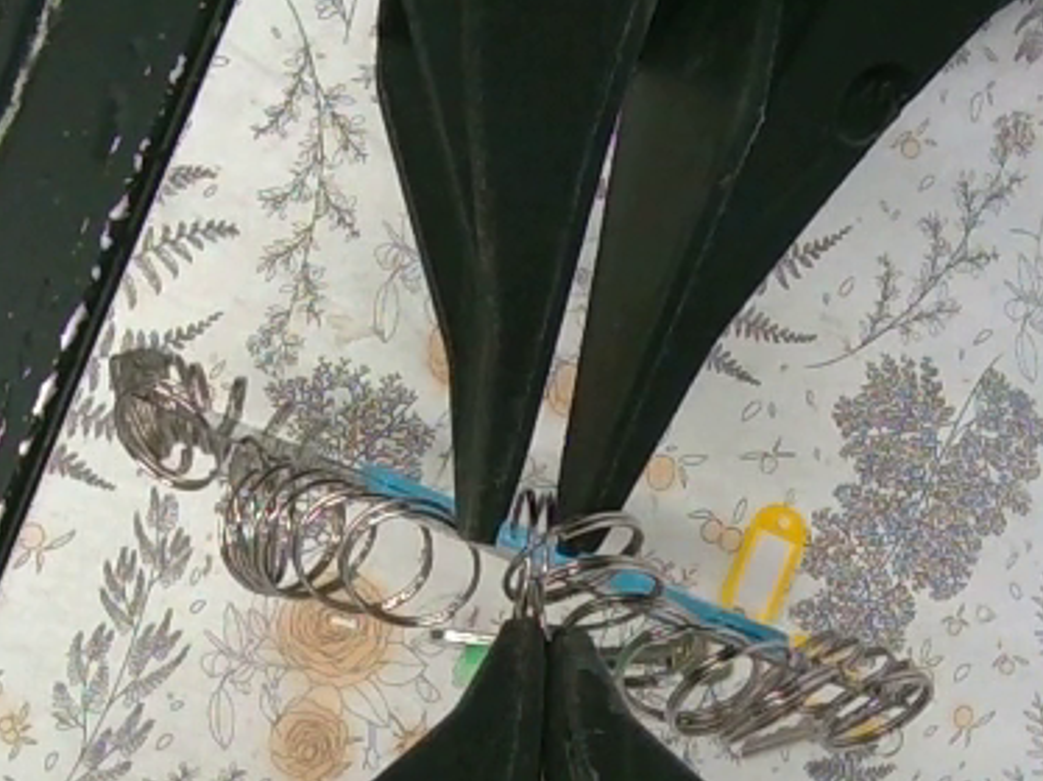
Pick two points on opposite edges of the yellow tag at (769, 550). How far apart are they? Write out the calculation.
Real span ≈ 4.3 cm
Endpoints: (746, 612), (787, 505)
Apparent span = sqrt((787 - 746)^2 + (612 - 505)^2) = 115 px
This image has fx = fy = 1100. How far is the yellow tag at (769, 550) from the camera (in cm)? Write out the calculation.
Distance from the camera = focal length * real span / apparent span = 1100 * 4.3 / 115 = 41.1 cm
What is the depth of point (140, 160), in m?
0.360
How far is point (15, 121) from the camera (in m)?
0.352
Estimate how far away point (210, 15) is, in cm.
36.2
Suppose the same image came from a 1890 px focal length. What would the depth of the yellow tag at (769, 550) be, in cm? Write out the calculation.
Distance from the camera = focal length * real span / apparent span = 1890 * 4.3 / 115 = 70.7 cm
